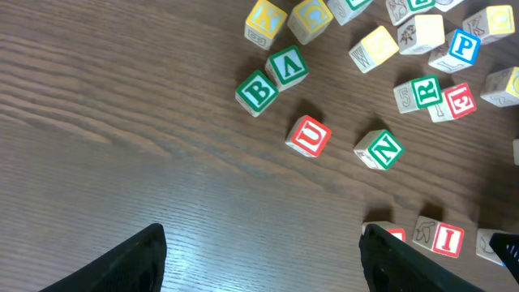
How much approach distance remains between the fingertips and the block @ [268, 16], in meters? Close to 0.204 meters.
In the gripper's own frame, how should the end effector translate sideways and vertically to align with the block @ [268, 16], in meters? Shift 0.006 meters to the right and 0.073 meters up.
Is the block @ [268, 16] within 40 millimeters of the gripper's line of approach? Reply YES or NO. NO
